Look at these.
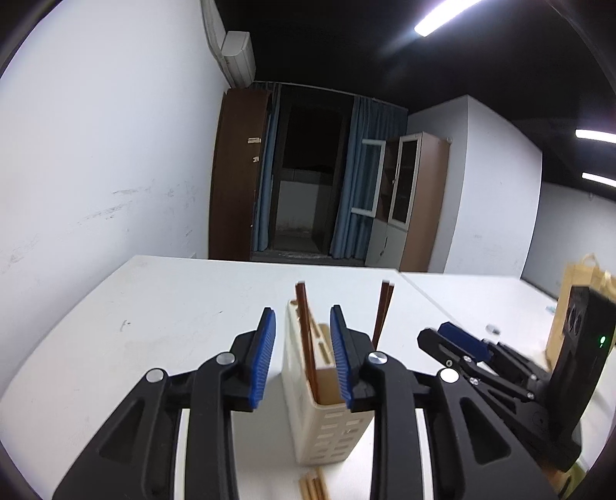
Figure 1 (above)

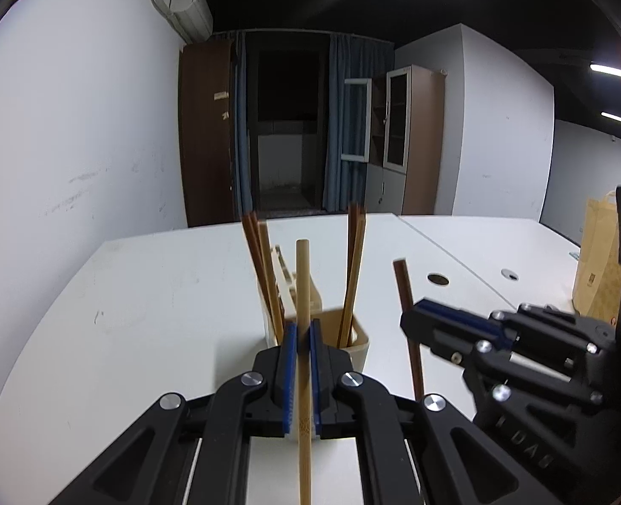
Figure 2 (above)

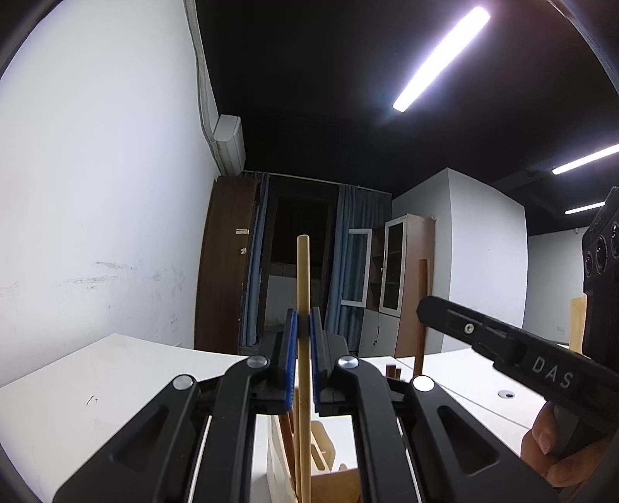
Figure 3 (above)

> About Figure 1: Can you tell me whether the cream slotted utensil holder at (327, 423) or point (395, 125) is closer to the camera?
cream slotted utensil holder at (327, 423)
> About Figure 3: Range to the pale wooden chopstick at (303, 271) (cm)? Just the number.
12
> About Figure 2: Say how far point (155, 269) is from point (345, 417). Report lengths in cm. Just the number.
64
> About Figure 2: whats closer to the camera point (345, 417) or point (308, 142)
point (345, 417)
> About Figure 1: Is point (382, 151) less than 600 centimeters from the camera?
yes
